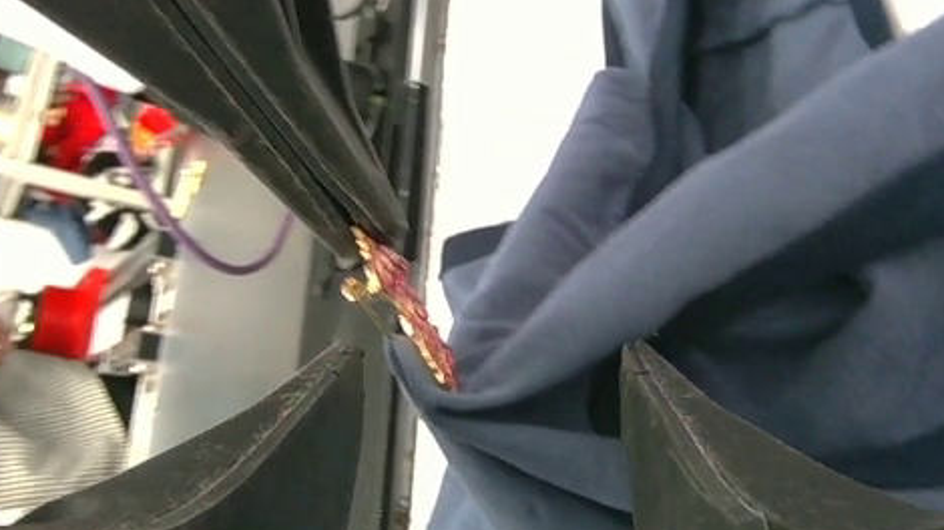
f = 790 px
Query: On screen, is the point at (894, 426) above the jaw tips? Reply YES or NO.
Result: NO
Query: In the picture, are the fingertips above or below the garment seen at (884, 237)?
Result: below
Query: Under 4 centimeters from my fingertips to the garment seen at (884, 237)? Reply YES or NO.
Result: NO
